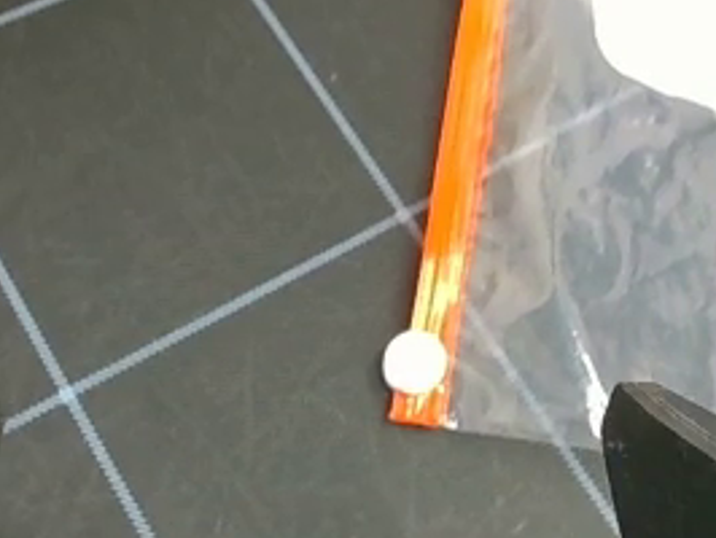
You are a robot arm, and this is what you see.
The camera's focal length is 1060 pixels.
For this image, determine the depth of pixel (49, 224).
About 280 millimetres from the camera.
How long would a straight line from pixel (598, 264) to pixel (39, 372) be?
Straight line: 157 millimetres.
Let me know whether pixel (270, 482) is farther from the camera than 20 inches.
no
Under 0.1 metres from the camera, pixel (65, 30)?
no
